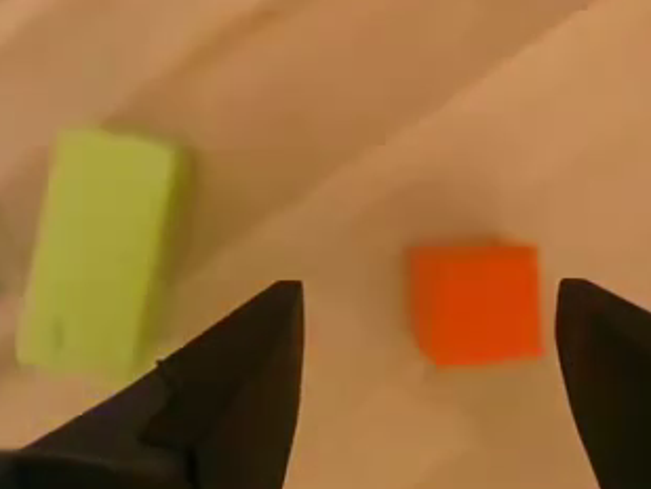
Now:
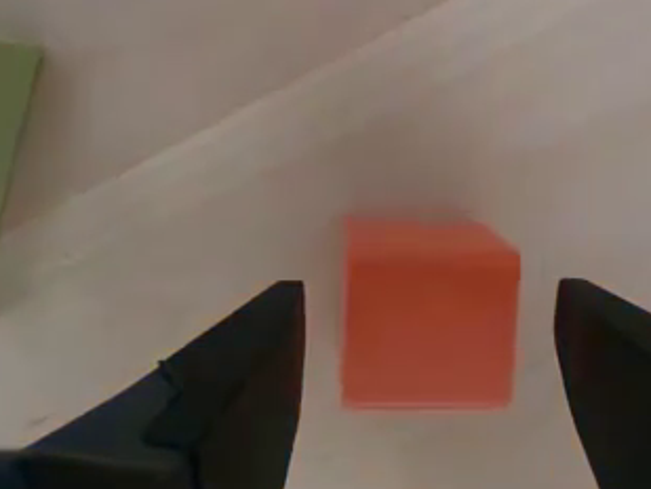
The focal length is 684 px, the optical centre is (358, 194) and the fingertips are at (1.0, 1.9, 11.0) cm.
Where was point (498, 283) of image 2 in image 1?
[522, 275]
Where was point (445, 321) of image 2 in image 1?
[494, 300]
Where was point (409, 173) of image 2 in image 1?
[449, 208]
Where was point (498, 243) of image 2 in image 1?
[518, 249]
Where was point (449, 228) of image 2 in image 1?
[483, 242]
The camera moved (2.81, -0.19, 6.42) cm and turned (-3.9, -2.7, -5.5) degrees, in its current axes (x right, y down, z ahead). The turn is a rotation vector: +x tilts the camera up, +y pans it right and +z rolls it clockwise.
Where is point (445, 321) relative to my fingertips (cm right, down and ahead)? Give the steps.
In image 1: (494, 300)
Lens distortion: small
Corrected for the turn = (494, 300) rotated by (3.9, 2.7, 5.5) degrees = (518, 268)
Disparity in x = 518 - 445 = 73 px
Pixels from centre = 518 - 358 = 160 px
Depth = (focal length × move right - pixels from centre × move ahead) / disparity = (684 × 2.81 - 160 × 6.42) / 73 = (1922.04 - 1027.2) / 73 = 894.84 / 73 = 12.3 cm
Right of the camera = (x - centre x) × depth / focal length = (445 - 358) × 12.3 / 684 = 1.6 cm
Down from the camera = (y - centre y) × depth / focal length = (321 - 194) × 12.3 / 684 = 2.3 cm
Offset = (right, down, depth) - fingertips = (1.6, 2.3, 12.3) - (1.0, 1.9, 11.0) = (0.6, 0.4, 1.3) cm
Between the fingers? maybe
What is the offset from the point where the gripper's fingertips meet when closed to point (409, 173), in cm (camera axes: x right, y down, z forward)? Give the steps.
In image 1: (449, 208)
Lens distortion: small
Corrected for the turn = (449, 208) rotated by (3.9, 2.7, 5.5) degrees = (483, 172)
Disparity in x = 483 - 409 = 74 px
Pixels from centre = 483 - 358 = 125 px
Depth = (focal length × move right - pixels from centre × move ahead) / disparity = (684 × 2.81 - 125 × 6.42) / 74 = (1922.04 - 802.5) / 74 = 1119.54 / 74 = 15.1 cm
Right of the camera = (x - centre x) × depth / focal length = (409 - 358) × 15.1 / 684 = 1.1 cm
Down from the camera = (y - centre y) × depth / focal length = (173 - 194) × 15.1 / 684 = -0.5 cm
Offset = (right, down, depth) - fingertips = (1.1, -0.5, 15.1) - (1.0, 1.9, 11.0) = (0.1, -2.4, 4.1) cm
Between the fingers? no
